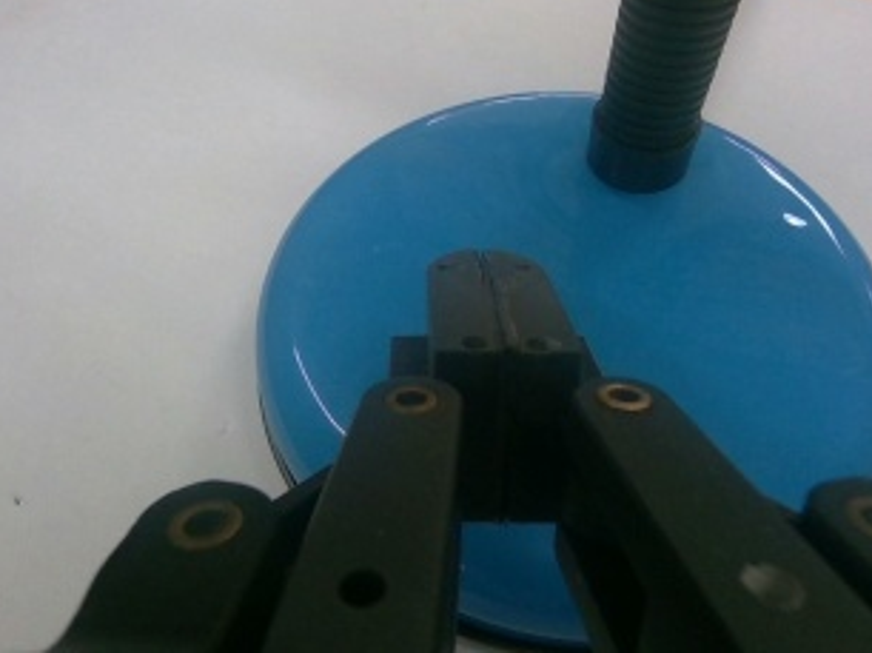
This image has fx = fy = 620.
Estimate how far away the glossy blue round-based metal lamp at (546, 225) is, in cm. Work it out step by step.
Physical size ≈ 12.6 cm
Edges: (300, 211), (855, 243)
Apparent size = sqrt((855 - 300)^2 + (243 - 211)^2) = 556 px
Depth = focal length * physical size / apparent size = 620 * 12.6 / 556 = 14.1 cm
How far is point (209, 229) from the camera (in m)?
0.180
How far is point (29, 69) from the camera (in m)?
0.231
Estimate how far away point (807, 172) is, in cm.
18.2
